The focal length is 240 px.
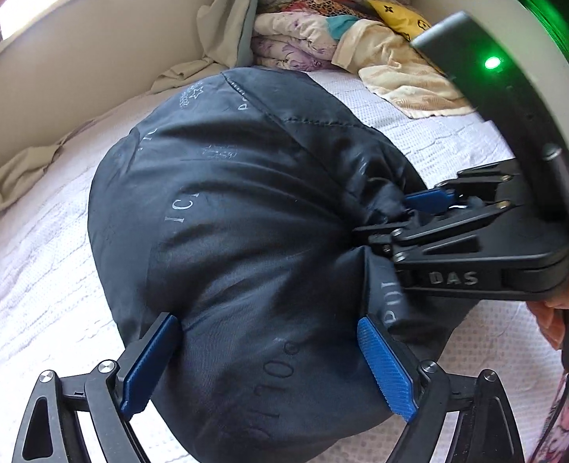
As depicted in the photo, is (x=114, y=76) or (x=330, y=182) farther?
(x=114, y=76)

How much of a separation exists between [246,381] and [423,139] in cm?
37.9

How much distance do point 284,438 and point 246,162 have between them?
0.140 m

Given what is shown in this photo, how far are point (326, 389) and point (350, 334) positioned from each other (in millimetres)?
29

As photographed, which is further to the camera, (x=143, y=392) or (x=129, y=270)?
(x=129, y=270)

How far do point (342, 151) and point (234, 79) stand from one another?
0.099m

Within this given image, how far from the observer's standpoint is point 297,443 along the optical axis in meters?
0.076

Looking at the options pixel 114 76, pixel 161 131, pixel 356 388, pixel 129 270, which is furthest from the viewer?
pixel 114 76

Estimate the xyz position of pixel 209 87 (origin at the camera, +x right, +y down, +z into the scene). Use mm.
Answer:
(-55, -113, 158)

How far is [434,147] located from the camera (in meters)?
0.293

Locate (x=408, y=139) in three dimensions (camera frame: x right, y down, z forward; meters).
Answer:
(0.185, -0.139, 0.307)

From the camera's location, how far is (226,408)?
0.275ft

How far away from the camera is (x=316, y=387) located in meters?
0.087

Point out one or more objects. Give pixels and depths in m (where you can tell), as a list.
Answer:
- white bed [27, 268]
- dark jacket [243, 229]: 0.114 m
- yellow cushion [402, 15]

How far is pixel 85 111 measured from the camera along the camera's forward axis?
52.0 cm

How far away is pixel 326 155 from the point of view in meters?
0.136

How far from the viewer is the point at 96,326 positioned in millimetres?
164

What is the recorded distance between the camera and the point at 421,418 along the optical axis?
0.042 m
